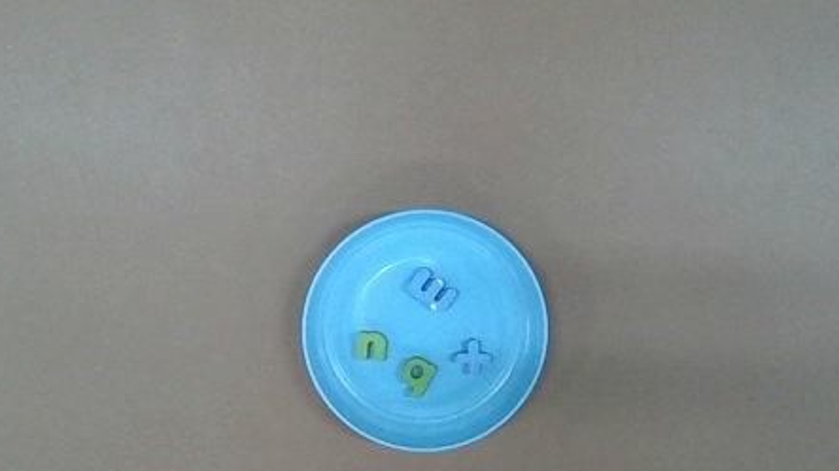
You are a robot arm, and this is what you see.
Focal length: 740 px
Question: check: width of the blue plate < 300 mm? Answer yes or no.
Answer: Yes

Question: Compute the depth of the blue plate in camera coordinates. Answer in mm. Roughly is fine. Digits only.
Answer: 613

